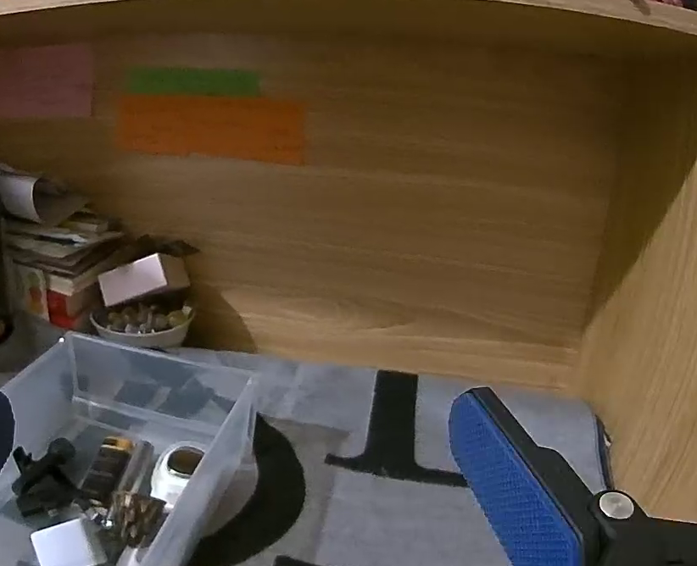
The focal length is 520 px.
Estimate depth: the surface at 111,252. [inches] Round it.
20 in.
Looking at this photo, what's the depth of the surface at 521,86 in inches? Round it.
18 in.
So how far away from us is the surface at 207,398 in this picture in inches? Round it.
15 in.
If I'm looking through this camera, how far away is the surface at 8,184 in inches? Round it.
16 in.
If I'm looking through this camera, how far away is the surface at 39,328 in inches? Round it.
18 in.
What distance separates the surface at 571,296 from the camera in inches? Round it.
21 in.
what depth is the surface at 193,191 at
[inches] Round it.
21 in.
